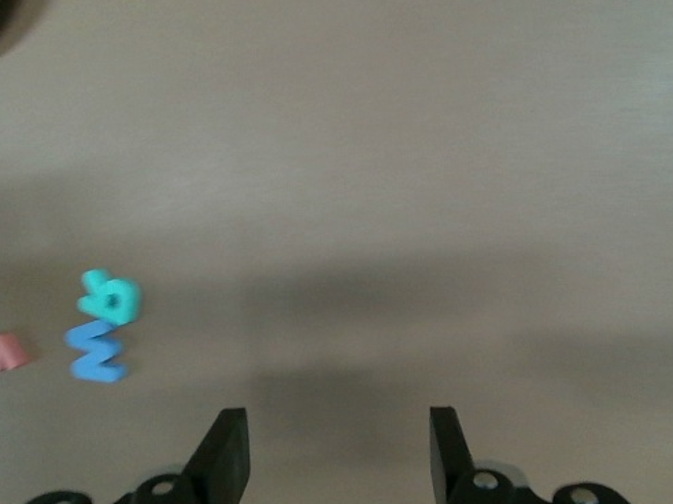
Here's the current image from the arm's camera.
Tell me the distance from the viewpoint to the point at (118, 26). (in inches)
12.1 inches
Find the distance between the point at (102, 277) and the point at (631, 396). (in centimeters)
29.2 centimeters
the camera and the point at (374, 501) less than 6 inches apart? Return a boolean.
False
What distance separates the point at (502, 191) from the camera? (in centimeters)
24.3 centimeters
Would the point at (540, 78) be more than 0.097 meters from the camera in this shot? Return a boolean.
True
